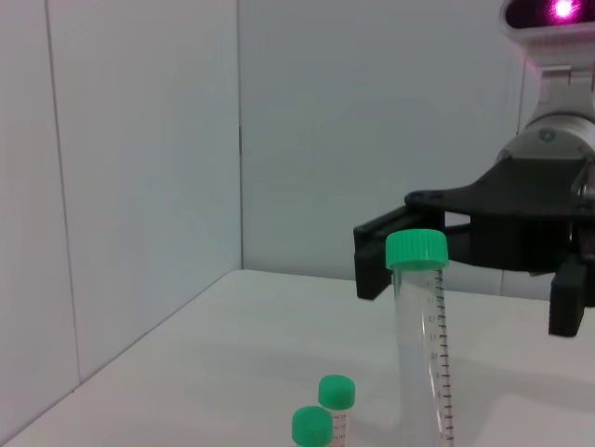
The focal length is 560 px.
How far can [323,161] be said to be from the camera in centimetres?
84.7

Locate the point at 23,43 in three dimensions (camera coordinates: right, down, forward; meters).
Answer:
(-0.203, -0.139, 0.436)

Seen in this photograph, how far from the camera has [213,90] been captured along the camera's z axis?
0.764 meters

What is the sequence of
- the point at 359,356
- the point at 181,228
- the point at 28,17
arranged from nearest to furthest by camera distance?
the point at 28,17 < the point at 359,356 < the point at 181,228

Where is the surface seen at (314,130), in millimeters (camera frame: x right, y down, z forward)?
(35, -141, 840)

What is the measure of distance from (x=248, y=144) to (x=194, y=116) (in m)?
0.166

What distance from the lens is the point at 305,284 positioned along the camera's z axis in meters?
0.840

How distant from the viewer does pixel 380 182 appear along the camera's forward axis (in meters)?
0.831

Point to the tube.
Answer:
(423, 336)

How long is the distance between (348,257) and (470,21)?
1.213ft

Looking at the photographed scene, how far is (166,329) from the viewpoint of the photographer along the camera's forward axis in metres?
0.674

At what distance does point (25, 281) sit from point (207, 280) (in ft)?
1.184

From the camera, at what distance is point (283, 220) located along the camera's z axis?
0.889 metres

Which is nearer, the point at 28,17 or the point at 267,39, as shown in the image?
the point at 28,17

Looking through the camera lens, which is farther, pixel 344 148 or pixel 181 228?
pixel 344 148

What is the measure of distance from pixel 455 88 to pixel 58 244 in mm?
545

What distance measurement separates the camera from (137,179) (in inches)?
23.78

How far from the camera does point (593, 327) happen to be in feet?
2.338
